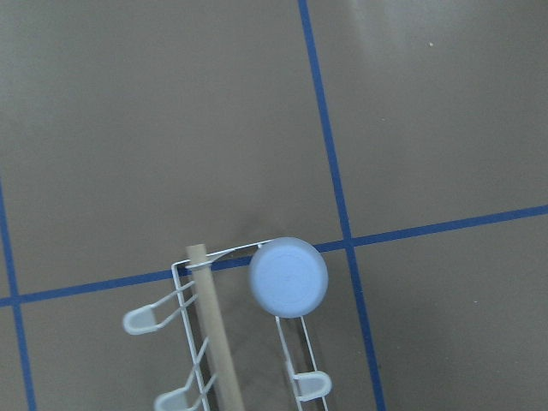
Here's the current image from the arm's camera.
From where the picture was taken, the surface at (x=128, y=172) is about 19.9 in away.
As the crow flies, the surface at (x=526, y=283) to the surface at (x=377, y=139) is 9.7 in.
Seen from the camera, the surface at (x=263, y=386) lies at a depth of 18.8 in.
